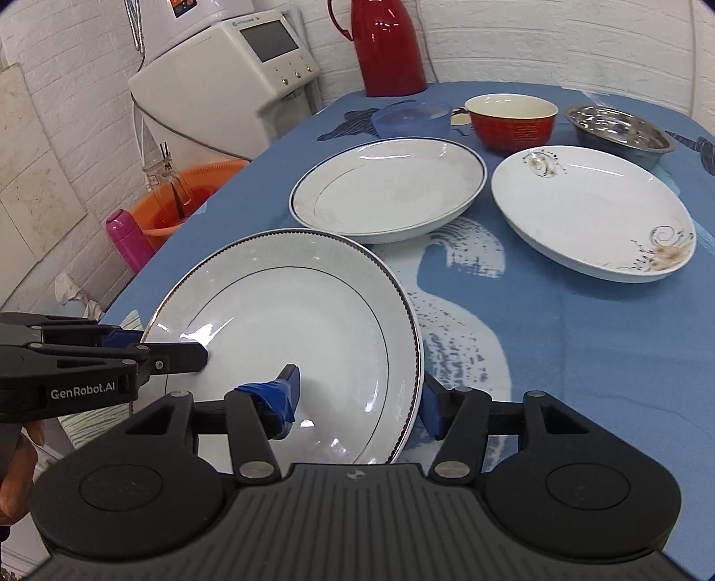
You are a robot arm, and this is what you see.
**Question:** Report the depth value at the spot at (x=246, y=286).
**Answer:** 0.183 m

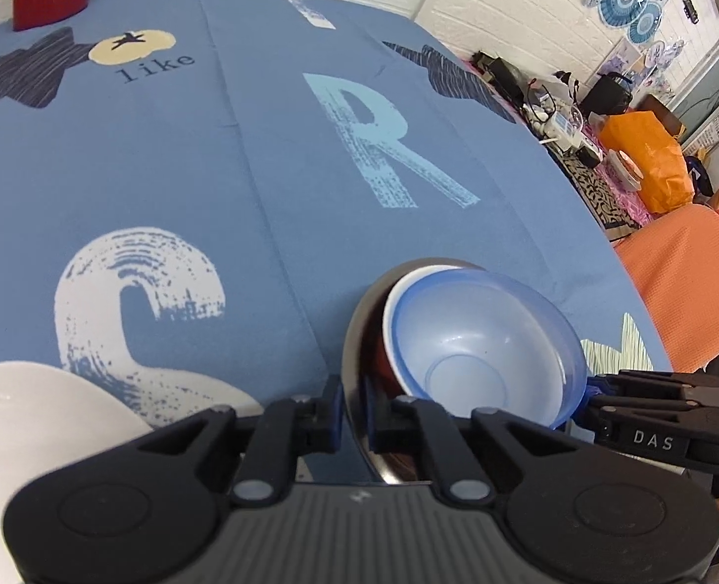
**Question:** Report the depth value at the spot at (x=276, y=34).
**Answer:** 0.390 m

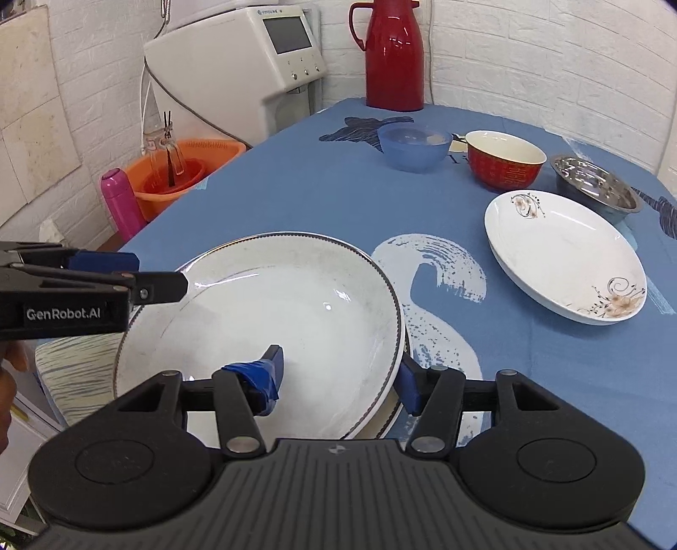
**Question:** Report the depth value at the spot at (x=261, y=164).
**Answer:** 0.438 m

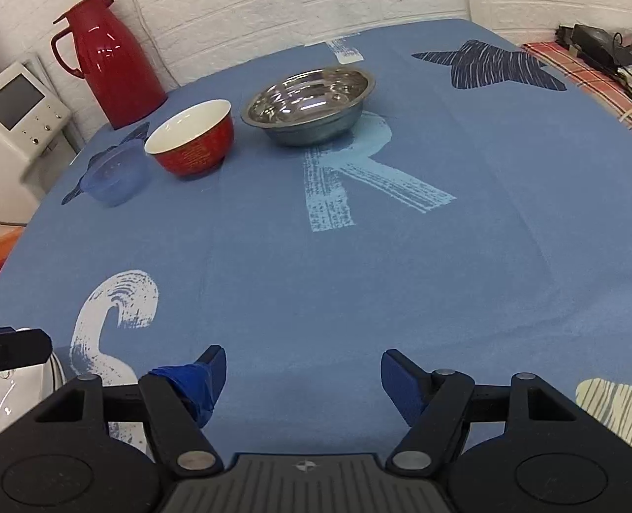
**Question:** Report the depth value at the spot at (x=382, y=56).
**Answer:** 0.516 m

